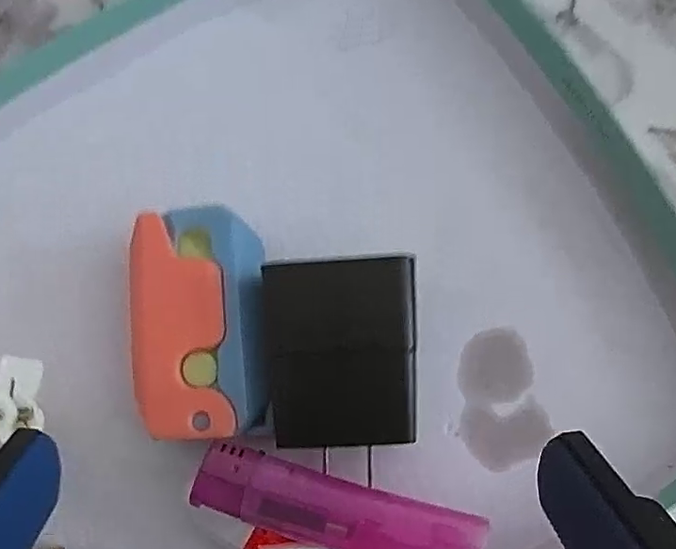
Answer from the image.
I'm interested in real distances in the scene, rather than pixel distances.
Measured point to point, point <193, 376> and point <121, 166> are 89 mm apart.
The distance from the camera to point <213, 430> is 155 mm.
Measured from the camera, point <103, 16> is 186 mm away.
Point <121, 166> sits 201 mm from the camera.
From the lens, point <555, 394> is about 173 mm away.
